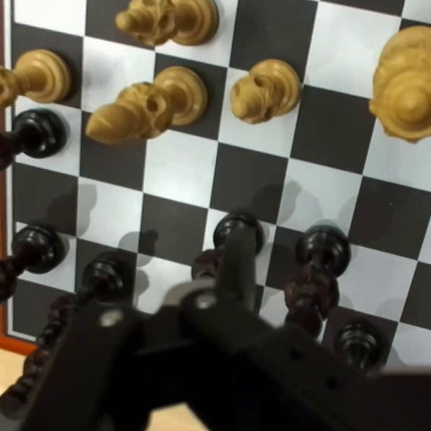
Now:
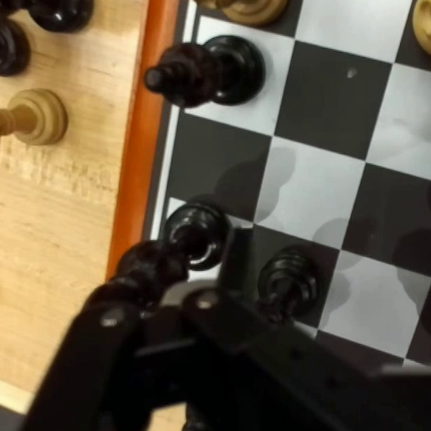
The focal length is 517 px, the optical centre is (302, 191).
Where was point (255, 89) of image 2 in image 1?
[61, 145]
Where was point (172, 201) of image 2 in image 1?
[17, 224]
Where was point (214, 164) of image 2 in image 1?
[43, 197]
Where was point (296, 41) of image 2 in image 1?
[82, 111]
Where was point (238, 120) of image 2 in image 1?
[54, 166]
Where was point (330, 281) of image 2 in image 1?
[134, 275]
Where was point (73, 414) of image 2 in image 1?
on the gripper
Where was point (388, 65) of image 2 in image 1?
hidden
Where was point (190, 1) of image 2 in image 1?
hidden
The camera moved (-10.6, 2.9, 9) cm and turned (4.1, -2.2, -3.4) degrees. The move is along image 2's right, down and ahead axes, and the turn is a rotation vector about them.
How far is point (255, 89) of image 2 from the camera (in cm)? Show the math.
Match in image 1: (61, 145)
Lens distortion: small
Without the rotation = (61, 145) rotated by (-4.1, 2.2, 3.4) degrees = (88, 169)
Shift in x = 88 - 255 = -167 px
Pixels from centre = 88 - 302 = -214 px
Depth = (focal length × move right - pixels from centre × move ahead) / shift = (517 × (-10.6) - (-214) × 9) / (-167) = (-5480.2 - (-1926)) / (-167) = -3554.2 / (-167) = 21.3 cm
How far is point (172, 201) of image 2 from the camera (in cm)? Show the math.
Match in image 1: (17, 224)
Lens distortion: small
Without the rotation = (17, 224) rotated by (-4.1, 2.2, 3.4) degrees = (38, 244)
Shift in x = 38 - 172 = -134 px
Pixels from centre = 38 - 302 = -264 px
Depth = (focal length × move right - pixels from centre × move ahead) / shift = (517 × (-10.6) - (-264) × 9) / (-134) = (-5480.2 - (-2376)) / (-134) = -3104.2 / (-134) = 23.2 cm
